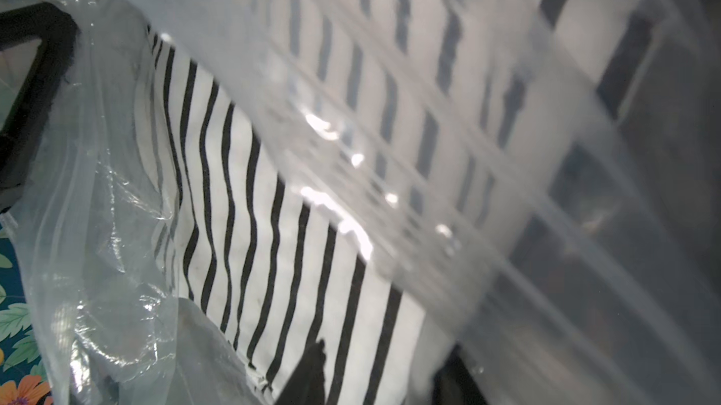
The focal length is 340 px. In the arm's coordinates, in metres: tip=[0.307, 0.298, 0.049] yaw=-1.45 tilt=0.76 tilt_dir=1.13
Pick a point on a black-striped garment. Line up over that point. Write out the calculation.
Black-striped garment: at (258, 256)
Going straight down, the gripper lands at: (408, 330)
Error right in the image ≈ -0.079 m
Error up in the image ≈ 0.008 m
Image right, in the arm's axes = (cos(yaw), sin(yaw)) = (cos(-1.45), sin(-1.45)) = (0.121, -0.993)
Image up, in the arm's axes = (-sin(yaw), cos(yaw)) = (0.993, 0.121)
Move = error right · image right + error up · image up = -0.079 · (0.121, -0.993) + 0.008 · (0.993, 0.121) = (-0.002, 0.079) m
Target = tip + move = (0.307, 0.298) + (-0.002, 0.079) = (0.305, 0.377) m
Length of the move = √((-0.002)² + 0.079²) = 0.079 m
Already lined up (within 0.02 m)? 0.079 ≥ 0.02, so no
